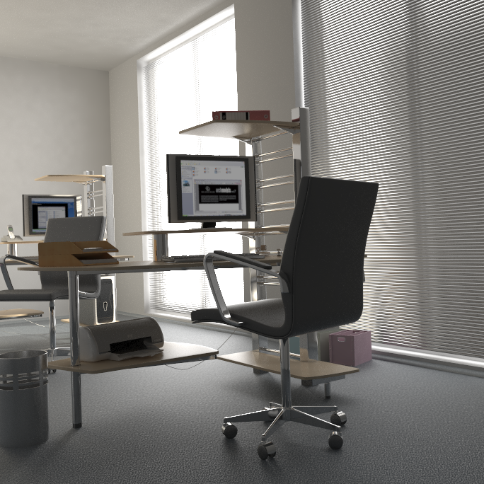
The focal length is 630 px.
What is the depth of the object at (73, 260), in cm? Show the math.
Opposite edges: (38, 259), (116, 258)
Actual span ~ 37.9 cm
Span in pixels = sqrt((116 - 38)**2 + (259 - 258)**2) = 78 px
Distance from the camera = focal length * actual span / span in pixels = 630 * 37.9 / 78 = 306.1 cm
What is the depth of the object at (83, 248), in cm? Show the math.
Opposite edges: (38, 249), (113, 245)
Actual span ~ 36.5 cm
Span in pixels = sqrt((113 - 38)**2 + (249 - 245)**2) = 75 px
Distance from the camera = focal length * actual span / span in pixels = 630 * 36.5 / 75 = 306.6 cm
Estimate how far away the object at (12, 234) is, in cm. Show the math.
Opposite edges: (1, 239), (22, 239)
Actual span ~ 19.1 cm
Span in pixels = 22 - 1 = 21 px
Distance from the camera = focal length * actual span / span in pixels = 630 * 19.1 / 21 = 573.0 cm
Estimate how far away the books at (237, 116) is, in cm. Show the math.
Opposite edges: (212, 116), (270, 115)
Actual span ~ 33.4 cm
Span in pixels = sqrt((270 - 212)**2 + (116 - 115)**2) = 58 px
Distance from the camera = focal length * actual span / span in pixels = 630 * 33.4 / 58 = 362.8 cm
